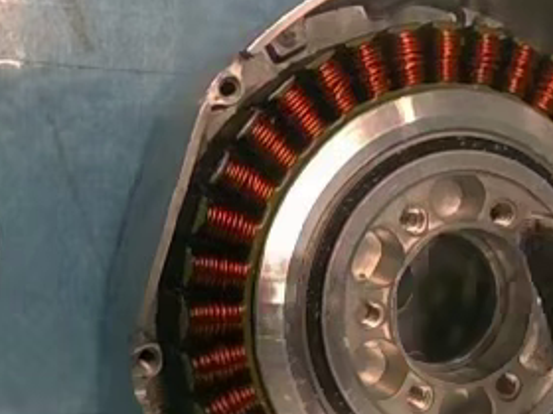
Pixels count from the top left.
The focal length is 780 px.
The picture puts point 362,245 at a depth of 11.6 cm.
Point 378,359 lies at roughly 11.9 cm from the camera.
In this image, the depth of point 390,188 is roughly 11.5 cm.
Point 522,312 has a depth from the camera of 12.5 cm.
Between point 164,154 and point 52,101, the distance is 2.1 cm.
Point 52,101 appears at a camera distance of 12.2 cm.
